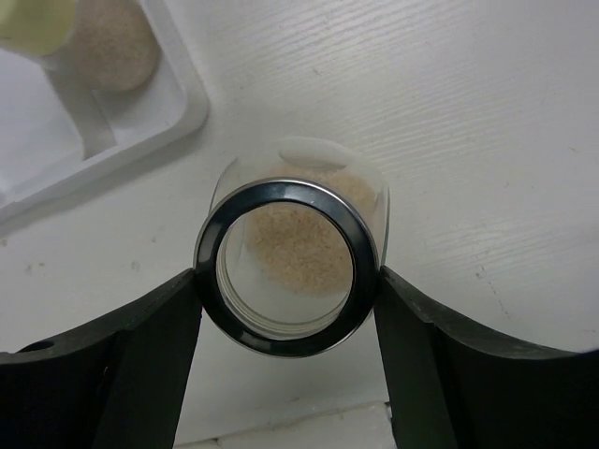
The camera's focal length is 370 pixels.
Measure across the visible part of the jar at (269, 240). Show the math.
Physical size ≈ 6.4 cm
Endpoints: (204, 225), (379, 267)
Size in pixels = √((379 - 204)² + (267 - 225)²) = 180 px
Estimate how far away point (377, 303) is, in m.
0.139
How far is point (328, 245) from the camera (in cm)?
16.1
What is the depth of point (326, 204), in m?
0.125
